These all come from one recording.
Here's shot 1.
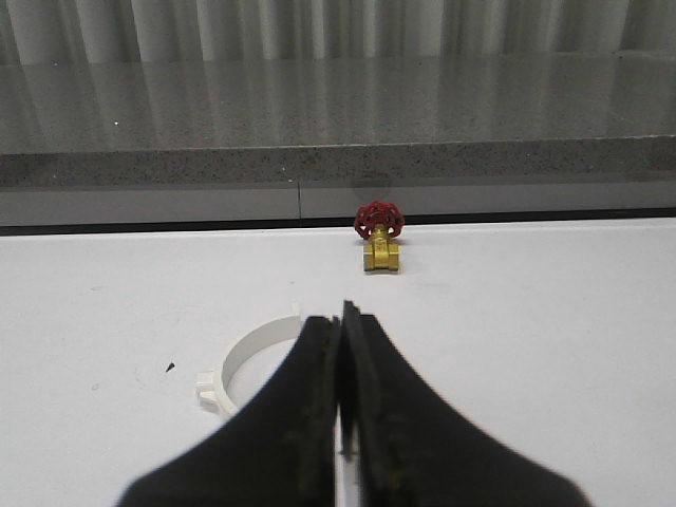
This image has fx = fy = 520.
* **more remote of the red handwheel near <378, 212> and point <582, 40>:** point <582, 40>
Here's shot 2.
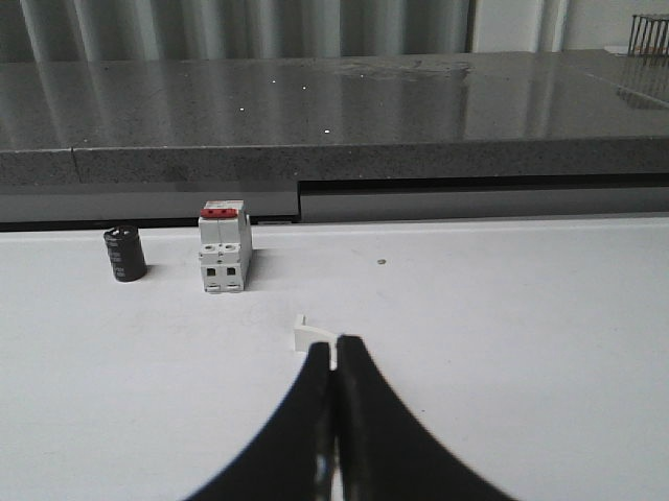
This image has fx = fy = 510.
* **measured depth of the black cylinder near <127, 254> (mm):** 475
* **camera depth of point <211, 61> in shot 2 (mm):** 991
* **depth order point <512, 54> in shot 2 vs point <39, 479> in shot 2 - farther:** point <512, 54> in shot 2
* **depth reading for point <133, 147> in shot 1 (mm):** 553
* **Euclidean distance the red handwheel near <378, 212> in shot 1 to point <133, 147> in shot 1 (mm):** 270
